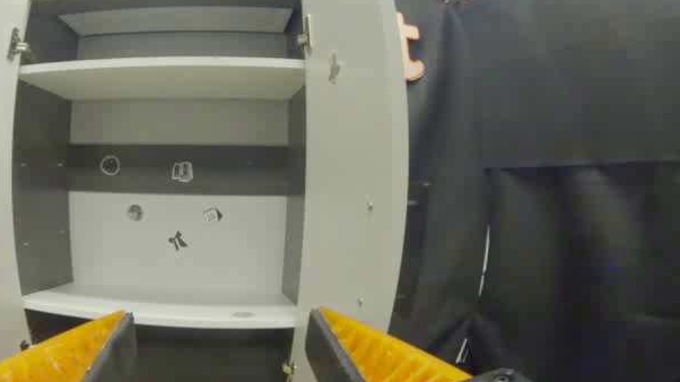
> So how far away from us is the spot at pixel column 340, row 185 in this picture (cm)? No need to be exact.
40 centimeters.
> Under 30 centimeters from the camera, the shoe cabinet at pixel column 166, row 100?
No.
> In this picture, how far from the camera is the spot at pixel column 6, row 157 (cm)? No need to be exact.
36 centimeters.
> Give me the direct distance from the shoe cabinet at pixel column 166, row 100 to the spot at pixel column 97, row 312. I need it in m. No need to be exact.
0.51 meters.
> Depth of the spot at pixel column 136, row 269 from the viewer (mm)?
696 millimeters.
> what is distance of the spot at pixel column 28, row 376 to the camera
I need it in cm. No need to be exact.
6 centimeters.
